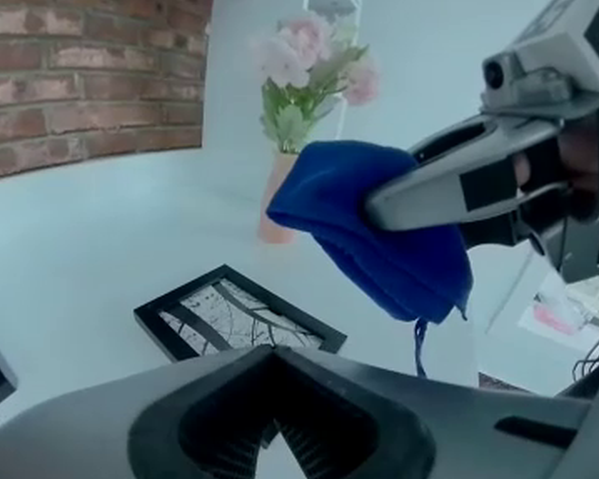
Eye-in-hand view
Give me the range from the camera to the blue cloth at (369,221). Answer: 135 millimeters.
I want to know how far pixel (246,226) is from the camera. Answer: 399 millimeters.
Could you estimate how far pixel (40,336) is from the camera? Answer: 140 millimeters.
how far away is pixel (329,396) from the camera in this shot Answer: 74 millimeters.
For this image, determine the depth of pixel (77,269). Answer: 221 millimeters.
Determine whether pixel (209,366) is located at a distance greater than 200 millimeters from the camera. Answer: No.
